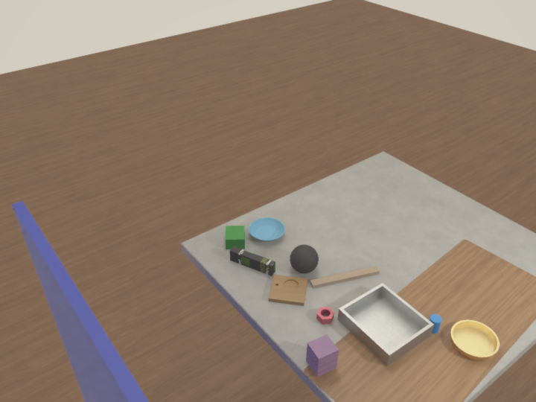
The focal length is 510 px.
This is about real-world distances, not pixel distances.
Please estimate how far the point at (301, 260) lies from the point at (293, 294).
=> Approximately 78 millimetres.
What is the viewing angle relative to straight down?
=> Approximately 54 degrees.
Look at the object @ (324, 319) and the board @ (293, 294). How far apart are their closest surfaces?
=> Approximately 38 millimetres.
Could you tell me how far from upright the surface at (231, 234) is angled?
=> Approximately 90 degrees.
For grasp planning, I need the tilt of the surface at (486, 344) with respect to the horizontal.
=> Approximately 0 degrees.
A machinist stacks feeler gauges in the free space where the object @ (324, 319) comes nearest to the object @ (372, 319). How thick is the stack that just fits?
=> Approximately 9 millimetres.
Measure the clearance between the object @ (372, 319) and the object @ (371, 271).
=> Approximately 58 millimetres.
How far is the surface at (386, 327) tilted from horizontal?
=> Approximately 0 degrees.
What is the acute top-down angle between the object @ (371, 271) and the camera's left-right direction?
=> Approximately 16 degrees.
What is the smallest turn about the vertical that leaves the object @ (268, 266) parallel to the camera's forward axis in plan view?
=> Approximately 62 degrees.
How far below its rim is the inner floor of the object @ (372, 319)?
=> Approximately 28 millimetres.
